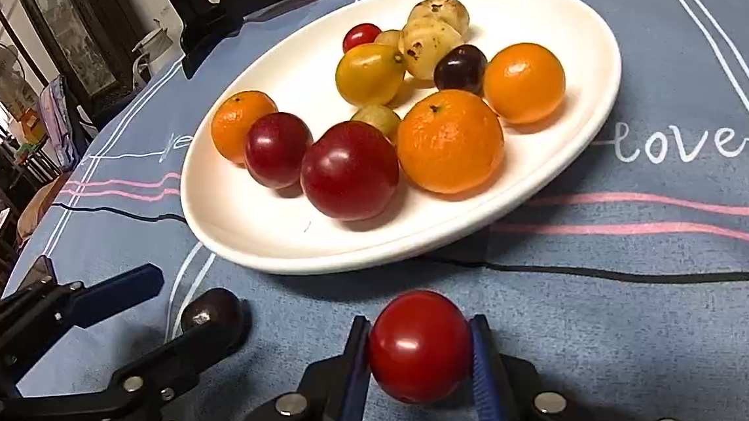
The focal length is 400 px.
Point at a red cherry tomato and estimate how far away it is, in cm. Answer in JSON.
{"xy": [419, 346], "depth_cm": 10.1}
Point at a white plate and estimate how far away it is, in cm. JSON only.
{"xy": [584, 74], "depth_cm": 17.7}
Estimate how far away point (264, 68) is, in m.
0.27
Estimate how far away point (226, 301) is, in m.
0.16
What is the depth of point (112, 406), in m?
0.09
